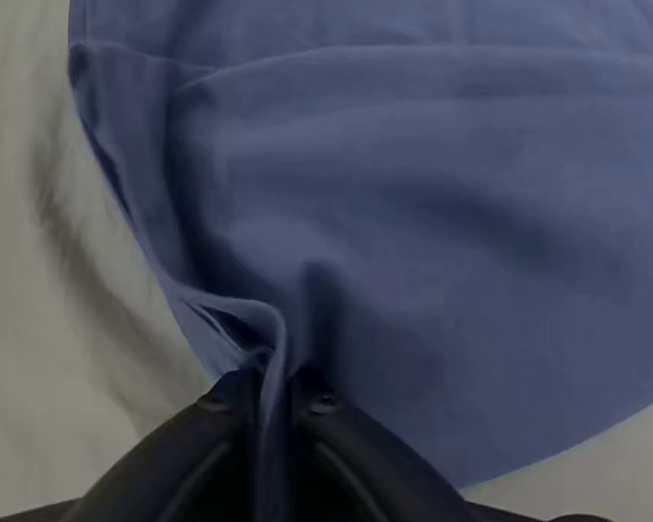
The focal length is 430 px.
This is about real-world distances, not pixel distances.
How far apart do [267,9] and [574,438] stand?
0.235 m

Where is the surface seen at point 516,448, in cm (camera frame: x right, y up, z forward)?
(8.4, -8.4, 16.9)

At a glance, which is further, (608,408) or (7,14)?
(608,408)

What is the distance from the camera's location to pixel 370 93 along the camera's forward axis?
152mm

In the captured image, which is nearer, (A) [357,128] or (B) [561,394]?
(A) [357,128]

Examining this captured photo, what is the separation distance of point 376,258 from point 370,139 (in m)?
0.043

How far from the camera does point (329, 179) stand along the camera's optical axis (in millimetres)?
148

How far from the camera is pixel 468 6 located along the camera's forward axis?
0.162 m

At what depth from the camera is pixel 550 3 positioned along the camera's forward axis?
169 millimetres

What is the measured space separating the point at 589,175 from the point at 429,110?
3.10 inches

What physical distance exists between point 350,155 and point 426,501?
0.374 ft

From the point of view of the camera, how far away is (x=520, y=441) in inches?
6.67

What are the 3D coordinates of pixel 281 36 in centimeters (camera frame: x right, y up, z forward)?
(-1.6, 8.6, 14.9)

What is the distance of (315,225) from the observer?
15.0cm

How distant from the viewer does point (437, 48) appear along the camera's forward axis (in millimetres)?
156

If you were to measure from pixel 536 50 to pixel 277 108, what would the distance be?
12.0 cm

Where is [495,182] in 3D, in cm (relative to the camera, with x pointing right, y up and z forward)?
(6.5, 2.8, 15.5)

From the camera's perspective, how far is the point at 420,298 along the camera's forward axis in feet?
0.516

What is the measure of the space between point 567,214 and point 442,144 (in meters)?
0.061

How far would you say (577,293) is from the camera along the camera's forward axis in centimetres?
16.9

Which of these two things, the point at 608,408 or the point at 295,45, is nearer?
the point at 295,45
